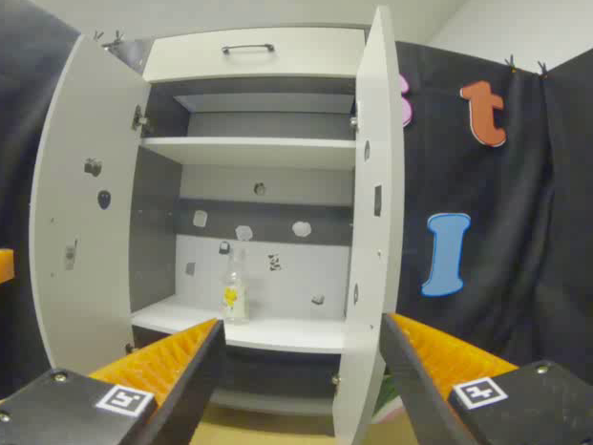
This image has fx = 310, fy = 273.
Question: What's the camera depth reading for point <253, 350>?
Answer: Around 904 mm

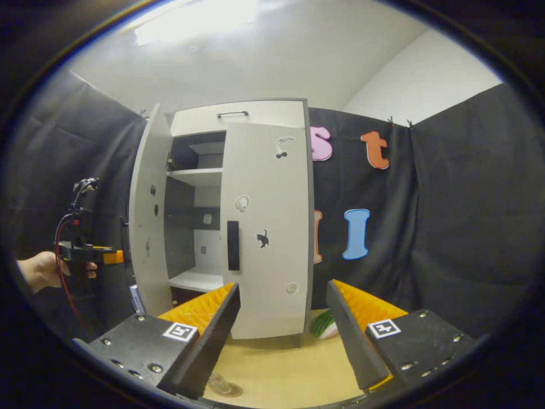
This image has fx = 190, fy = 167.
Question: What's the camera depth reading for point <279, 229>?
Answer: Around 521 mm

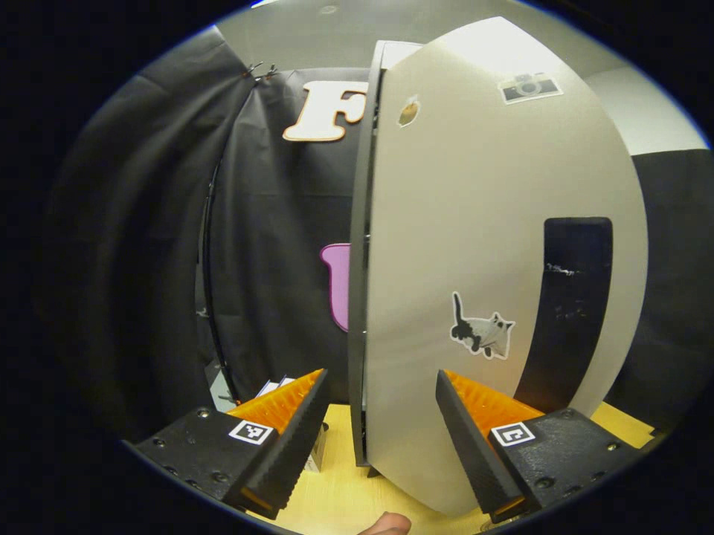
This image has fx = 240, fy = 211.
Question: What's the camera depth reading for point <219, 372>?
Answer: Around 607 mm

